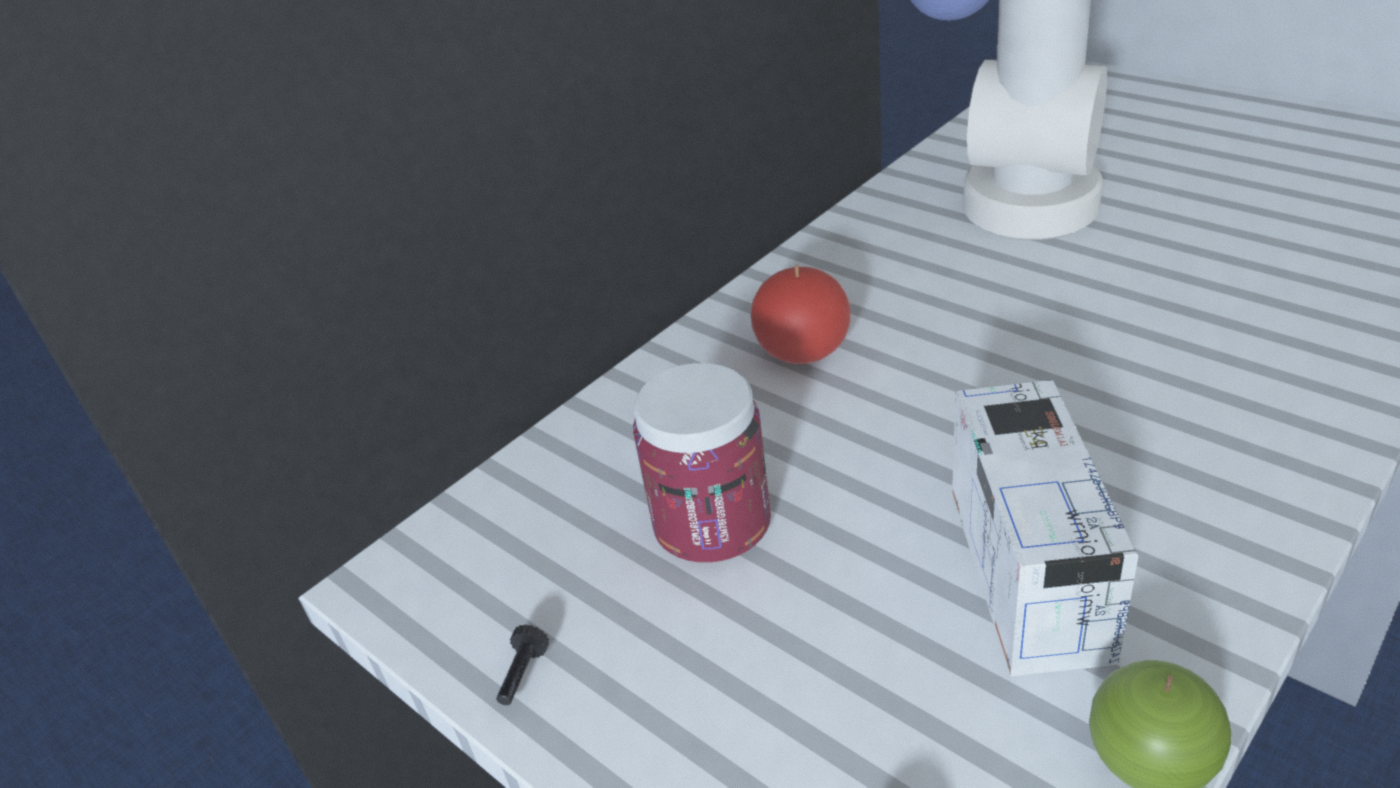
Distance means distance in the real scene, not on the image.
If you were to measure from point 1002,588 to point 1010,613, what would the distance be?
18 mm

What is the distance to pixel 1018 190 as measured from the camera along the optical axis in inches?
39.60

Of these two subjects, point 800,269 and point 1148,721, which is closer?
point 1148,721

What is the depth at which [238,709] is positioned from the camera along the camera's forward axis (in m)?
1.789

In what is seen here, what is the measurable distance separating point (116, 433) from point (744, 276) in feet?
1.805

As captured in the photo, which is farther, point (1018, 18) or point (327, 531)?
point (327, 531)

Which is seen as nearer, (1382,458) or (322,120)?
(1382,458)

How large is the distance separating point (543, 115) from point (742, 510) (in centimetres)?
56.5

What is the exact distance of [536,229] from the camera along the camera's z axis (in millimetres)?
1150

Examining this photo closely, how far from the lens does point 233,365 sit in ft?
3.080

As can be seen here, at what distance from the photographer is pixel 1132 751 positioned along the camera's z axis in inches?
21.31

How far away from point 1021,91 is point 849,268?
0.212 metres

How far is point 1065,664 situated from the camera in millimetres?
632

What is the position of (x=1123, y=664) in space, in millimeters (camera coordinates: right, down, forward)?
(247, 158, 635)

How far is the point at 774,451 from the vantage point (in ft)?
2.684

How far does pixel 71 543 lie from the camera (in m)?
2.167

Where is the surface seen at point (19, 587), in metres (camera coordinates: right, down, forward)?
(-1.303, 0.371, 2.084)
